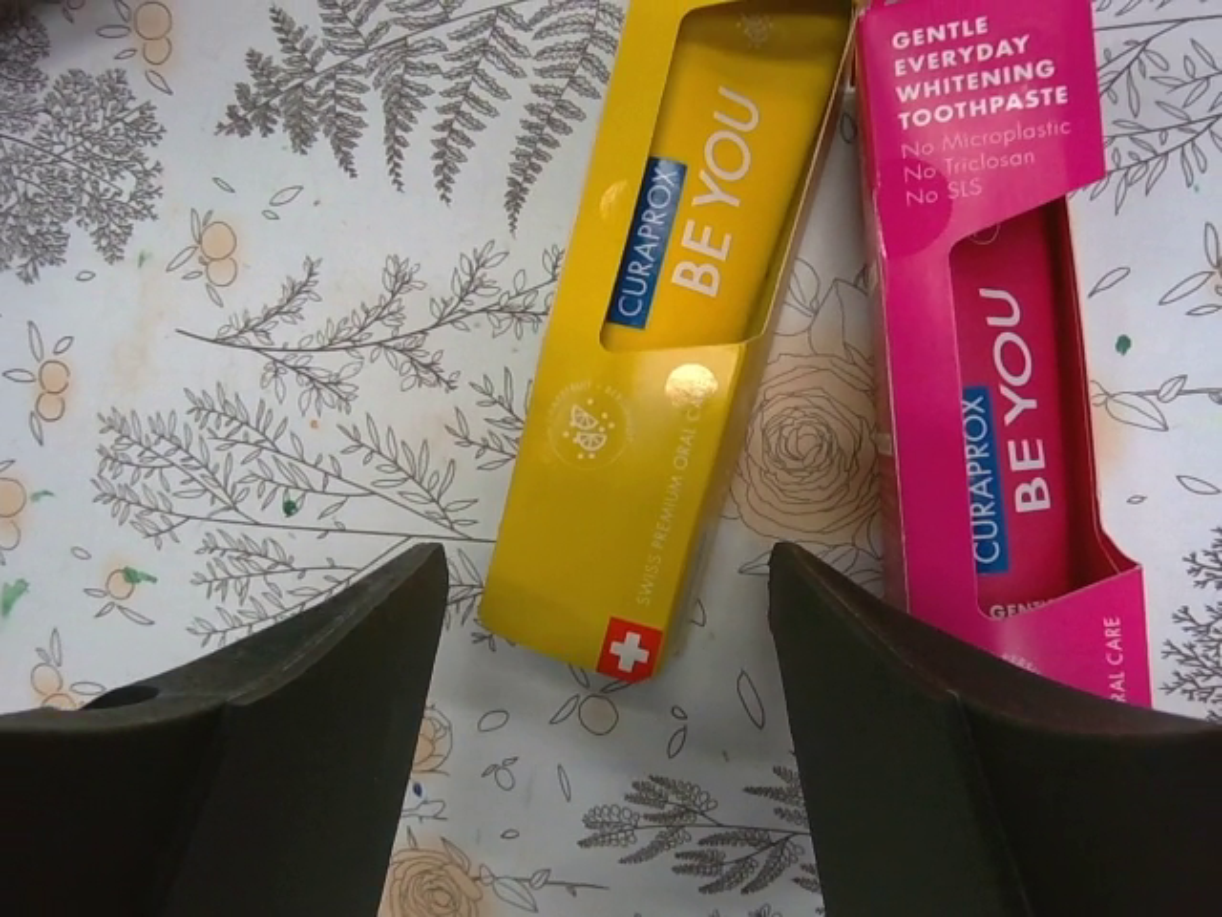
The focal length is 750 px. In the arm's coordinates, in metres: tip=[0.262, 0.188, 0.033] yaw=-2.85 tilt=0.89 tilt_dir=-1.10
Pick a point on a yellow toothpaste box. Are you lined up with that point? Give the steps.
Yellow toothpaste box: pixel (722, 94)
Where the gripper would land, going straight down: (604, 563)
Error right in the picture: about 0.024 m
Error up in the picture: about 0.088 m
Picture right, in the arm's axes = (cos(yaw), sin(yaw)) = (cos(-2.85), sin(-2.85)) = (-0.958, -0.287)
Picture up, in the arm's axes = (-sin(yaw), cos(yaw)) = (0.287, -0.958)
Move = error right * picture right + error up * picture up = 0.024 * (-0.958, -0.287) + 0.088 * (0.287, -0.958) = (0.002, -0.091) m
New position = tip + move = (0.262, 0.188) + (0.002, -0.091) = (0.264, 0.097) m
Length of the move = sqrt(0.002^2 + (-0.091)^2) = 0.091 m
Lined up (within 0.02 m)? 0.091 >= 0.02, so no
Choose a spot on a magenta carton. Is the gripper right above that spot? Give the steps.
Magenta carton: pixel (978, 94)
Where the gripper would land, going straight down: (604, 563)
Error right in the picture: about 0.066 m
Error up in the picture: about 0.079 m
Picture right, in the arm's axes = (cos(yaw), sin(yaw)) = (cos(-2.85), sin(-2.85)) = (-0.958, -0.287)
Picture up, in the arm's axes = (-sin(yaw), cos(yaw)) = (0.287, -0.958)
Move = error right * picture right + error up * picture up = 0.066 * (-0.958, -0.287) + 0.079 * (0.287, -0.958) = (-0.041, -0.095) m
New position = tip + move = (0.262, 0.188) + (-0.041, -0.095) = (0.221, 0.093) m
Length of the move = sqrt((-0.041)^2 + (-0.095)^2) = 0.103 m
Lined up (within 0.02 m)? 0.103 >= 0.02, so no
